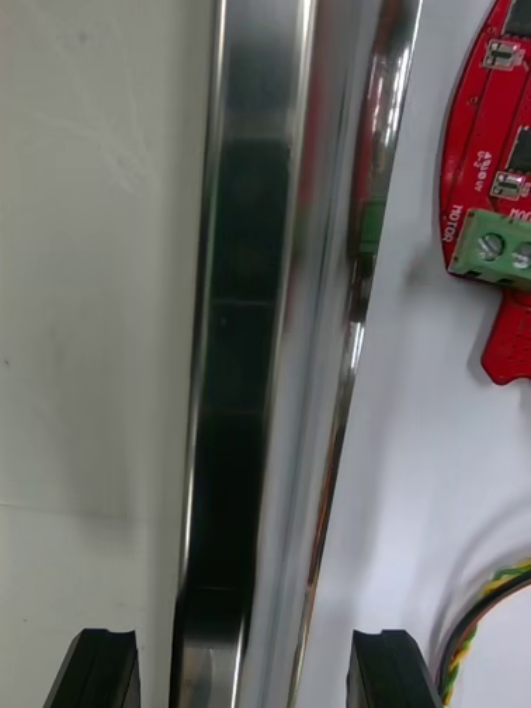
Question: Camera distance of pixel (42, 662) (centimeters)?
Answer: 12.8 cm, roughly.

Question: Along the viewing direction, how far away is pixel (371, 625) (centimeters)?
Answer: 11.8 cm, roughly.

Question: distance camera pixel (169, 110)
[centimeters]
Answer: Estimated at 9.2 cm.

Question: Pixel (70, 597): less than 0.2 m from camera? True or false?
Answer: True.

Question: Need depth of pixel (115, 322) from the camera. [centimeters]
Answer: Estimated at 10.3 cm.

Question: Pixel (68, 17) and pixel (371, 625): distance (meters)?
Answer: About 0.128 m apart.

